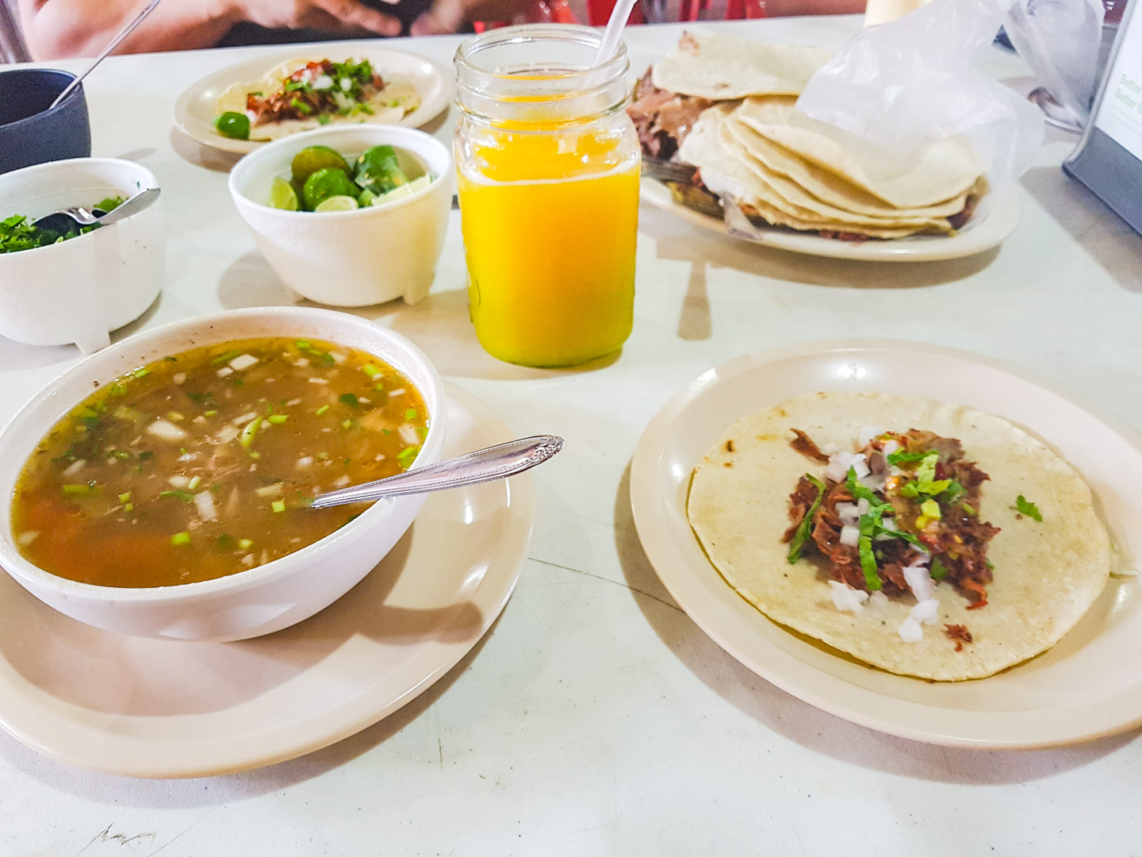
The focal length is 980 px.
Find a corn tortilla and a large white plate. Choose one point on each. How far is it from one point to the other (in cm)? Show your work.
Corn tortilla: at (1017, 555), depth ≈ 33.7 cm
Large white plate: at (864, 251), depth ≈ 46.2 cm
Gap across the image ≈ 12.7 cm
Depth gap = 46.2 - 33.7 = 12.5 cm
Distance = √(gap across the image² + depth gap²) = √(12.7² + 12.5²) = 17.8 cm
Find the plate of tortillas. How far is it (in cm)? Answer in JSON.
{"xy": [801, 163], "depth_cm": 49.1}
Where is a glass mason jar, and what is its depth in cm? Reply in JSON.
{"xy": [546, 194], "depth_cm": 37.6}
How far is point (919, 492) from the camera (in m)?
0.348
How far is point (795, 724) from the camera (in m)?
0.293
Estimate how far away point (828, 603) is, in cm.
32.0
